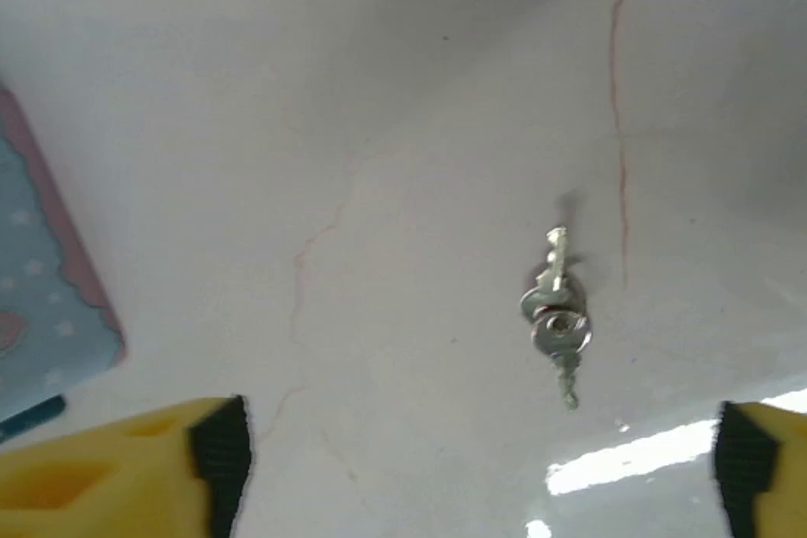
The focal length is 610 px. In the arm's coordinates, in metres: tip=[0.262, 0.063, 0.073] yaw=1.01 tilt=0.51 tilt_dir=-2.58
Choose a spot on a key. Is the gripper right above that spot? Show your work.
Key: pixel (558, 315)
Where the gripper would land: (597, 293)
Error right in the image: about -0.009 m
Error up in the image: about -0.007 m
Image right, in the arm's axes = (cos(yaw), sin(yaw)) = (cos(1.01), sin(1.01)) = (0.532, 0.847)
Image up, in the arm's axes = (-sin(yaw), cos(yaw)) = (-0.847, 0.532)
Move = error right * image right + error up * image up = -0.009 * (0.532, 0.847) + (-0.007) * (-0.847, 0.532) = (0.001, -0.011) m
Goal = tip + move = (0.262, 0.063) + (0.001, -0.011) = (0.263, 0.052) m
Distance to move = sqrt(0.001^2 + (-0.011)^2) = 0.011 m
Lined up (within 0.02 m)? 0.011 < 0.02, so yes
